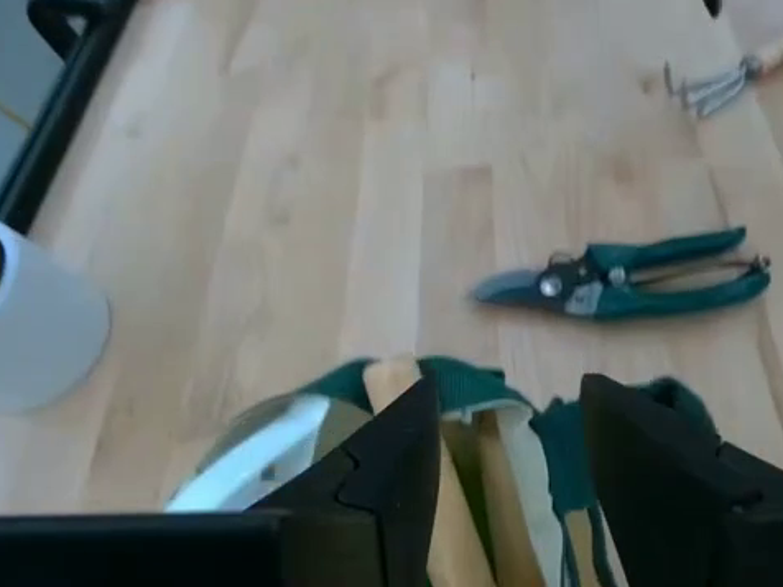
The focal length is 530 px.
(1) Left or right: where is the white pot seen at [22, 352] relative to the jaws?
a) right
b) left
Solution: b
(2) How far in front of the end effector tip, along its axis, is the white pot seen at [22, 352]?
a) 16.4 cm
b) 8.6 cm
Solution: a
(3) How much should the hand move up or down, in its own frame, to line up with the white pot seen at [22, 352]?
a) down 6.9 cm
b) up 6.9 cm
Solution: a
